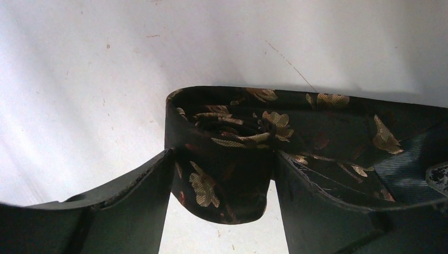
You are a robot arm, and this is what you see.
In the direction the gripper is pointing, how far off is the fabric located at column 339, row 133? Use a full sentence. Along the tool axis, the fabric located at column 339, row 133 sits beyond the tool tip by 0.8 centimeters.
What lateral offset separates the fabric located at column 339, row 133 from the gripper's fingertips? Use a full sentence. Centering the tool tip on the fabric located at column 339, row 133 calls for a sideways translation of 7.6 centimeters right.
